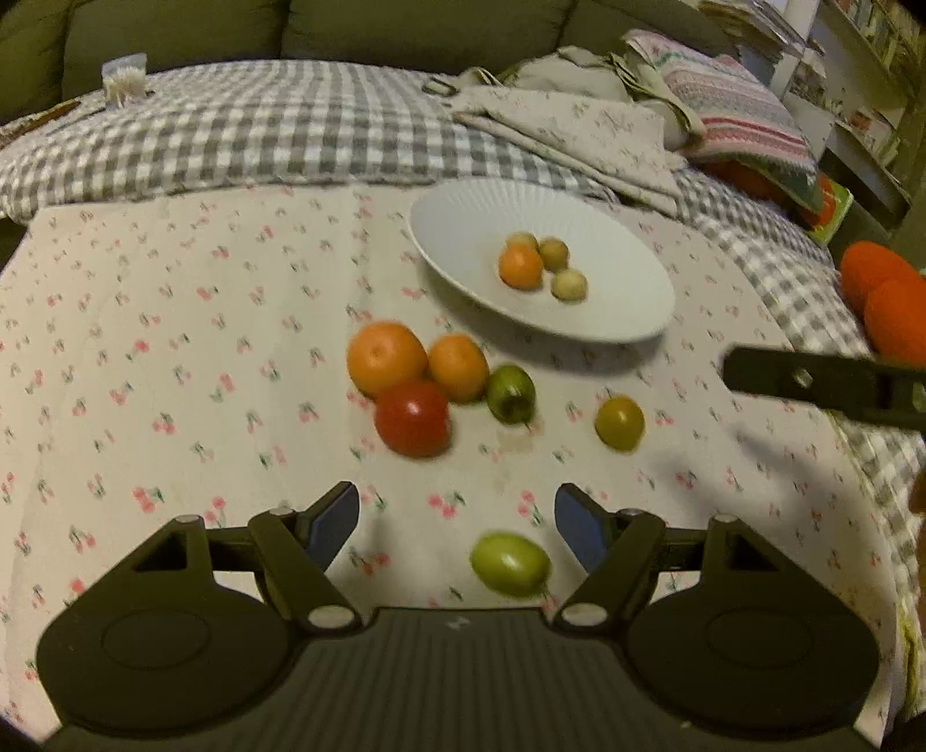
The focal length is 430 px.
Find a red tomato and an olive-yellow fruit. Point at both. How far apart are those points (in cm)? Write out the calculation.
Red tomato: pixel (411, 418), depth ≈ 20.3 cm
Olive-yellow fruit: pixel (618, 423), depth ≈ 23.4 cm
Offset across the image ≈ 11.4 cm
Depth offset = 23.4 - 20.3 = 3.1 cm
Distance = √(offset across the image² + depth offset²) = √(11.4² + 3.1²) = 11.8 cm
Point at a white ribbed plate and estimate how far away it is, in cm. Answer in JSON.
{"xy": [463, 232], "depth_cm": 33.1}
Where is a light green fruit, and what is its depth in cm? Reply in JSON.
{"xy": [509, 564], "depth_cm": 16.9}
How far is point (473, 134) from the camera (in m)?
0.42
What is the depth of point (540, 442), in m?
0.24
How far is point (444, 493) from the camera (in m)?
0.21
